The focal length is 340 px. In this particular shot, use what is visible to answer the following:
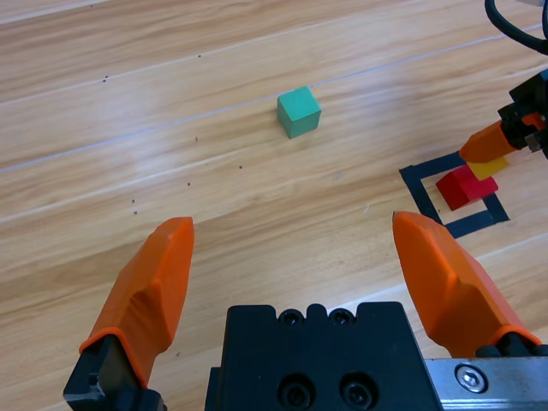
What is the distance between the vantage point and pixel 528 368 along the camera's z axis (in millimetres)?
69

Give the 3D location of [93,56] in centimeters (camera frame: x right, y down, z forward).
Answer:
(-25.7, -21.8, 47.8)

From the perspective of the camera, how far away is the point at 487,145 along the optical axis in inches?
12.04

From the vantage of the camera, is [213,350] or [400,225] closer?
[400,225]

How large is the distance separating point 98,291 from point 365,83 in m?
0.428

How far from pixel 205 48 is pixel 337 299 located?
1.276 ft

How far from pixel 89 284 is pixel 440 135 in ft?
1.536

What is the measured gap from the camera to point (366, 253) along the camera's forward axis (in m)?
0.390

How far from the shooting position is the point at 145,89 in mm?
460

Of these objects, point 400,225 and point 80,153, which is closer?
point 400,225

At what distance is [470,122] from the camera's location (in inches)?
17.61

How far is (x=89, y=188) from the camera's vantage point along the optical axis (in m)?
0.413

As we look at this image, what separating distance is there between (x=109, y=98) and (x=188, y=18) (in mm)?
172

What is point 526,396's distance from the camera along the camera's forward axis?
0.065 m

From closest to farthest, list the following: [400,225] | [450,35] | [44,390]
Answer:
[400,225], [44,390], [450,35]

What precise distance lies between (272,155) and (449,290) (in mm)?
350

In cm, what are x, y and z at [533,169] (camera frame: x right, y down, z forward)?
(33.3, -4.9, 42.6)

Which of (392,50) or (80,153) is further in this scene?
(392,50)

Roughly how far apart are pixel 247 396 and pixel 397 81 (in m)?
0.490

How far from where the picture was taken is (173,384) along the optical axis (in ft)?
1.127

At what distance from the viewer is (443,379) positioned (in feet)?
0.220

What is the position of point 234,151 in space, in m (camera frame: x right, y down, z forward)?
(-0.050, -0.072, 0.430)

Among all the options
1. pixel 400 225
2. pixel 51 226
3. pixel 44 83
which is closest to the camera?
pixel 400 225
